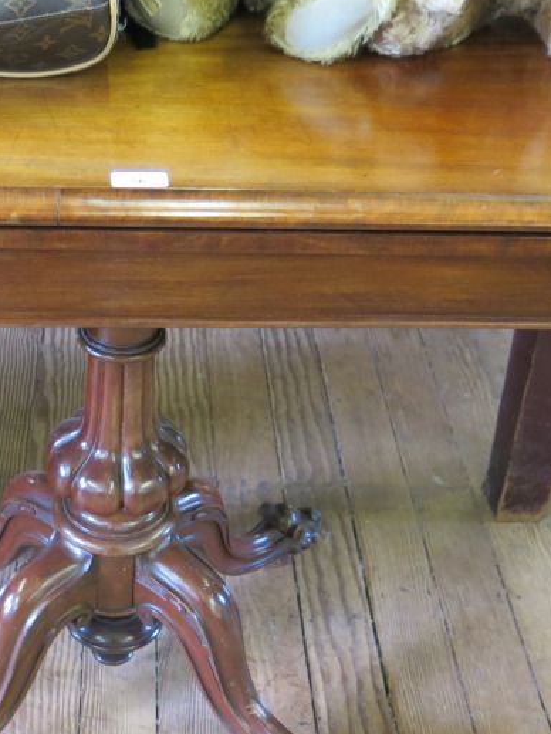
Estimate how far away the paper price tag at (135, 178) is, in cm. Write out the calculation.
Endpoints: (109, 179), (169, 179)
True span ≈ 4.6 cm
Apparent span = 169 − 109 = 60 px
Focal length ≈ 1150 px
Depth = focal length × true span ÷ apparent span = 1150 × 4.6 ÷ 60 = 88.2 cm
